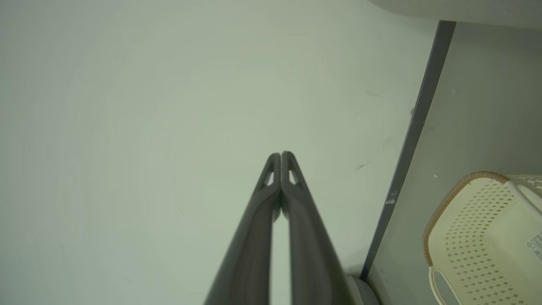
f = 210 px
Q: Which sits in front relative to the camera, pixel x=141, y=277 or pixel x=417, y=140?
A: Pixel x=417, y=140
Q: How far off is pixel x=129, y=257 from pixel x=96, y=99? I need it in centimeters.
A: Around 68.3 cm
Q: Between pixel x=85, y=101 and pixel x=383, y=288, which is nearer the lens?
A: Pixel x=85, y=101
Q: Compute the norm of the vector from pixel x=85, y=101 to pixel x=383, y=288. I need it in centimeters.
A: Around 133.3 cm
Q: What depth does the camera see pixel x=361, y=173 at? I need it in centimeters.
A: Around 72.2 cm
Q: Of pixel x=96, y=99 and pixel x=129, y=257, which has the smaller depth?
A: Pixel x=96, y=99
